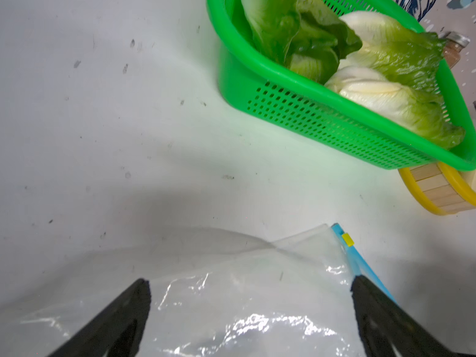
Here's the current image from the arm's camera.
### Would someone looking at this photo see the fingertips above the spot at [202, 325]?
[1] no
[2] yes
2

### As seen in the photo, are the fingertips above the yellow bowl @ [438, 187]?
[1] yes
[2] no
2

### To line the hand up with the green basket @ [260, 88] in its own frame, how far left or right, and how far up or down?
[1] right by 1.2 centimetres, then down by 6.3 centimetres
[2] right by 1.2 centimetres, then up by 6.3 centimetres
2

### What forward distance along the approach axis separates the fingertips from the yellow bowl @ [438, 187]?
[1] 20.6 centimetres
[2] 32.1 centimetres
1

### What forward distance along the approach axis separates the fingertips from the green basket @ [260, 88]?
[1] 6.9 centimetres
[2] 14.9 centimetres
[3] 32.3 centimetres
2

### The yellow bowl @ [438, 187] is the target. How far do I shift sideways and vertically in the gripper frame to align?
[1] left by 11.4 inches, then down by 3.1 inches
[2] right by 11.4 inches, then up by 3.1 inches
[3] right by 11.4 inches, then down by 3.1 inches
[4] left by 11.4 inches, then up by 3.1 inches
3

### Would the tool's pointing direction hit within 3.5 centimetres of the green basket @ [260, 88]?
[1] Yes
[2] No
2

